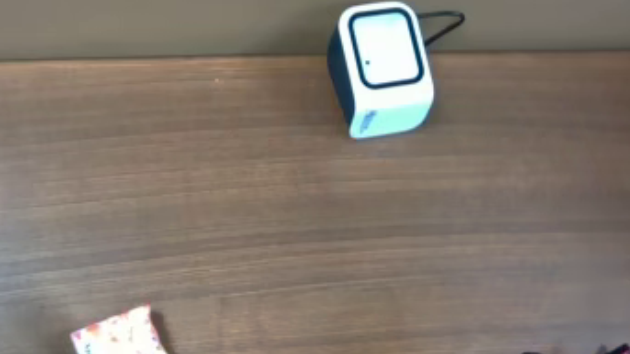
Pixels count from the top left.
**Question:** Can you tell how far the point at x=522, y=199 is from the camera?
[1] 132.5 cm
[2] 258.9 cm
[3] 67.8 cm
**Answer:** 3

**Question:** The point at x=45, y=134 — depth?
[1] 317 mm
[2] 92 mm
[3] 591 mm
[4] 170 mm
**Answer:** 3

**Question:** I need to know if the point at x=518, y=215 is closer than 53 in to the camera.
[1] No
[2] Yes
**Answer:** 2

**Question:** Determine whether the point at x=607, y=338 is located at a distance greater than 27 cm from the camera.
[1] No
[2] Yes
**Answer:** 2

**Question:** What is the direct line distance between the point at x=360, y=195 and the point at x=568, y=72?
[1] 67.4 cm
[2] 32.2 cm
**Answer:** 2

